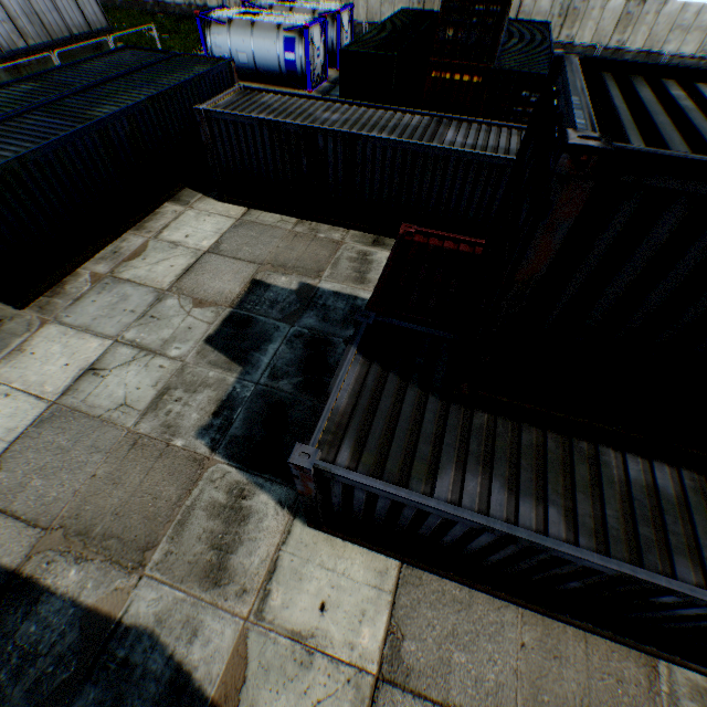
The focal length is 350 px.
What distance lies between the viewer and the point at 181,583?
18.8ft

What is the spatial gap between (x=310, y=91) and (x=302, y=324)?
1905 centimetres

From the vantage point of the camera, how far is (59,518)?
247 inches

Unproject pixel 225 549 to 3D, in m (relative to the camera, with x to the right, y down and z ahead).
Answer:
(-2.19, 3.36, 6.06)

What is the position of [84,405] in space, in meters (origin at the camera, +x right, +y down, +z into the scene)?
(-5.86, 1.14, 7.70)

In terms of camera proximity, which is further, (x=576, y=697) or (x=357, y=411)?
(x=576, y=697)

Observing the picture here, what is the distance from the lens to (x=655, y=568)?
351cm

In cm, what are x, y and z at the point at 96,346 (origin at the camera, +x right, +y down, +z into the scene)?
(-635, -18, 874)

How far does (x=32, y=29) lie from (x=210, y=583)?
28104 millimetres

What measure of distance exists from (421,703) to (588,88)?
770 cm

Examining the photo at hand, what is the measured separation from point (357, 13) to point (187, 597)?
4194 cm

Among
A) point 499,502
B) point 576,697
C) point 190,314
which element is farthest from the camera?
point 190,314

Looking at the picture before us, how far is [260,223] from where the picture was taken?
486 inches

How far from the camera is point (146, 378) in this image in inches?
322

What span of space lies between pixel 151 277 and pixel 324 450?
9.01 m

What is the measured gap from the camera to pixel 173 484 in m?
6.71

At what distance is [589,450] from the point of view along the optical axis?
14.1 ft

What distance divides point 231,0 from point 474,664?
48345 mm

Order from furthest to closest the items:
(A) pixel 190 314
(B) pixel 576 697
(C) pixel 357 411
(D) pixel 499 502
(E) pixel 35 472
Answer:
(A) pixel 190 314, (E) pixel 35 472, (B) pixel 576 697, (C) pixel 357 411, (D) pixel 499 502

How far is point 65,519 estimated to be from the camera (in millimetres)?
6277

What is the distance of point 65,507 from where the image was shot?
21.0 ft

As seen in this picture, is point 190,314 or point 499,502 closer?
point 499,502
